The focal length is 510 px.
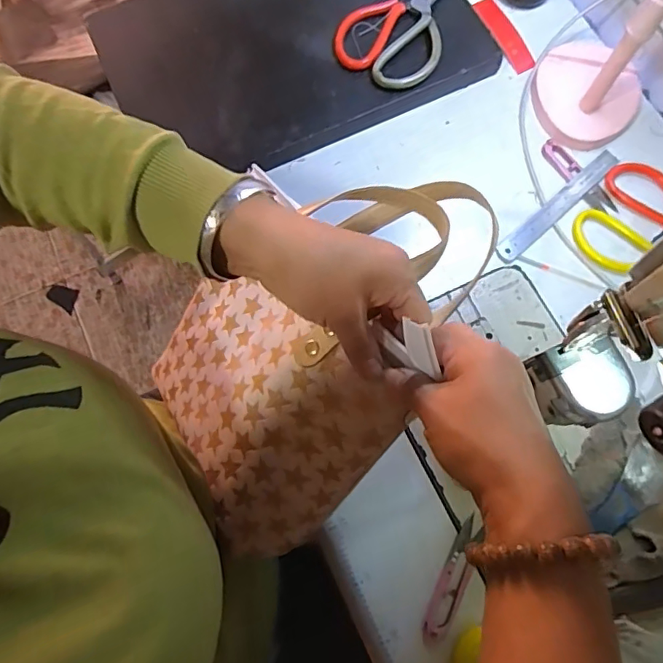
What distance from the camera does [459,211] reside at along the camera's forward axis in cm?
51.2

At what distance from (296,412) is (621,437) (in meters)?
0.313

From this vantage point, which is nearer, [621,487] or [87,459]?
[87,459]

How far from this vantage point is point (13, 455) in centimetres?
23.5

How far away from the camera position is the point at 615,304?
238 mm

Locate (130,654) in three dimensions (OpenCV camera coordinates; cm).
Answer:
(-8.5, 13.6, 21.5)

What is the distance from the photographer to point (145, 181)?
270 mm

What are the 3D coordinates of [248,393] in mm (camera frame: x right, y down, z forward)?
(-59, 44, 363)

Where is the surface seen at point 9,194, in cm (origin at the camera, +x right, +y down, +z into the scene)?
(-18.0, -7.6, 28.5)

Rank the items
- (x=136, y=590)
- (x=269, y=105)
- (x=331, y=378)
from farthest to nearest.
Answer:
1. (x=269, y=105)
2. (x=331, y=378)
3. (x=136, y=590)

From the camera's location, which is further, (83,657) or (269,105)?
(269,105)

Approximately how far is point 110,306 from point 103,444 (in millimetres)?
1164

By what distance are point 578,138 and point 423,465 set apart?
384mm

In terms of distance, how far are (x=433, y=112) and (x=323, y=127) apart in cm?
13.1

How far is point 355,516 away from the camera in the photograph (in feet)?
1.477

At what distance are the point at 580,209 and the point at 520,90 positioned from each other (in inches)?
6.07

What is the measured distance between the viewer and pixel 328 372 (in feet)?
1.054

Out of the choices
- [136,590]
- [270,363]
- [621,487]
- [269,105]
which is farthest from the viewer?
[269,105]

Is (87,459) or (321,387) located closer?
(87,459)

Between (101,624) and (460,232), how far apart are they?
17.21 inches

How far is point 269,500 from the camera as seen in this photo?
0.360 meters

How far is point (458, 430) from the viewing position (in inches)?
9.19

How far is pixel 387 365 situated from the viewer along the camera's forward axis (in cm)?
30.2
